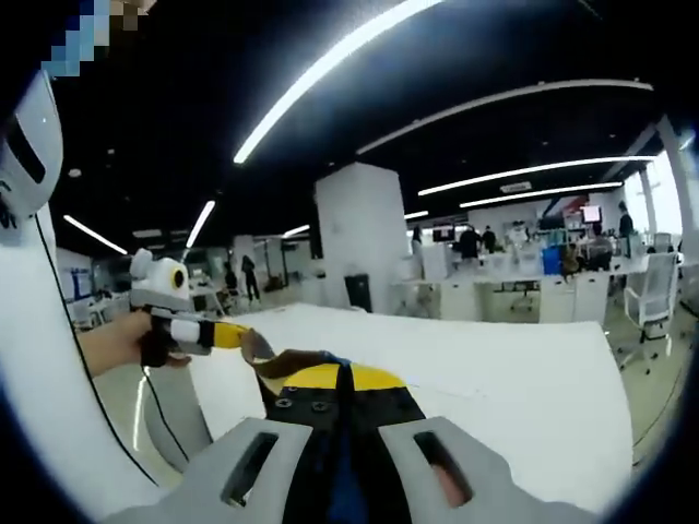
The surface at (519,221) from the surface at (418,274), distance (m)? Leave out the unit.

4.86

Is the camera closer to the surface at (418,274) than to the surface at (451,292)? Answer yes or no.

no

Which is the more distant of the surface at (496,207) and the surface at (323,105)?

surface at (496,207)

How much distance separates the camera from the surface at (460,260) (m)? Leave out the unit.

4.57

What depth would a depth sensor at the camera report for the surface at (436,123) (m)? Leave out the unit.

2.49

The surface at (496,207) and the surface at (436,123): distance (m)? Leave out the unit.

4.53

